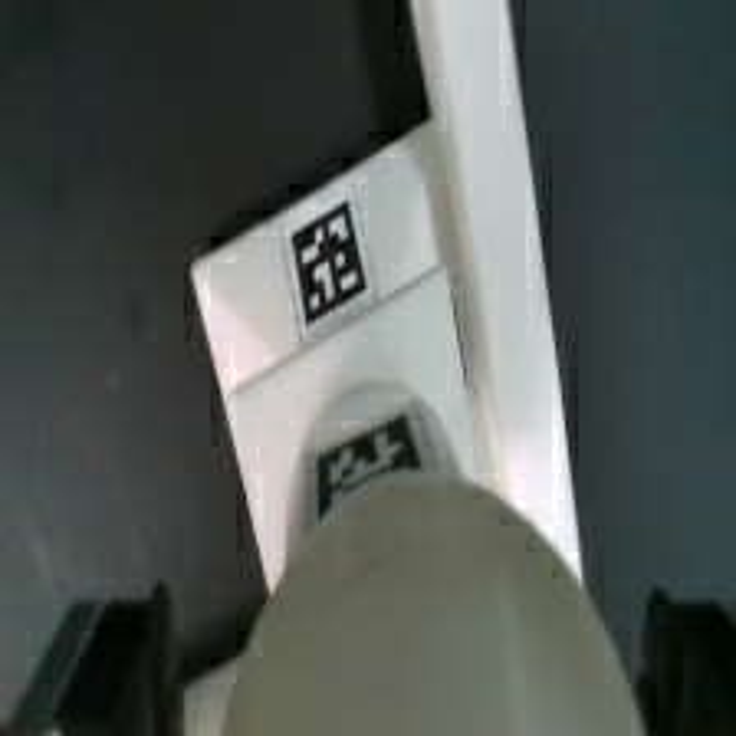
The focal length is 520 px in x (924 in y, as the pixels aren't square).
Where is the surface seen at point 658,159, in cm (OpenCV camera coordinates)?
(10.5, -4.2, 19.2)

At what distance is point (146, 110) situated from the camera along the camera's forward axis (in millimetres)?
171

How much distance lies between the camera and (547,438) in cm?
17.1

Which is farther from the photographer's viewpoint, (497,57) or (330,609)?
(497,57)

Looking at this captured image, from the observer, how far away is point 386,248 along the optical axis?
0.544ft

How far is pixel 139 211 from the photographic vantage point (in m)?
0.17

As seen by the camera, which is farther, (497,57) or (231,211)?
(231,211)

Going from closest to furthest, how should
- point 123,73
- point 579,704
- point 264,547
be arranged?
point 579,704 < point 264,547 < point 123,73

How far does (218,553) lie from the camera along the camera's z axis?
195 millimetres

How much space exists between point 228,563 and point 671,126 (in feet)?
0.62

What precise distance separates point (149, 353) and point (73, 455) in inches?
1.35

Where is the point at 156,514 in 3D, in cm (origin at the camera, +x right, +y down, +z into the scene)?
(-7.9, 3.1, 19.1)

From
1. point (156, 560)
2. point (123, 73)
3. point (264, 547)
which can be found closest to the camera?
point (264, 547)

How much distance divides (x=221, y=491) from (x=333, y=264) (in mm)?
67

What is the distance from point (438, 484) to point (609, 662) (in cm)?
2.4

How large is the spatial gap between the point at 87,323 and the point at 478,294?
13.2cm

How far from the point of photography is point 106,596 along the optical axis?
193mm

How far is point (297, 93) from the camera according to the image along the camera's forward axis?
17.5 cm

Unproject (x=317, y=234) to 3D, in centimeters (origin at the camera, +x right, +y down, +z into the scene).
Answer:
(-1.8, -2.3, 16.9)

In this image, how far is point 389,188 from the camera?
0.554 feet

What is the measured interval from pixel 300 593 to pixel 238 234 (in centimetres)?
12.5

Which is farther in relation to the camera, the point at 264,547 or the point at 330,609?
the point at 264,547

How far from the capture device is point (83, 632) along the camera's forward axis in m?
0.07
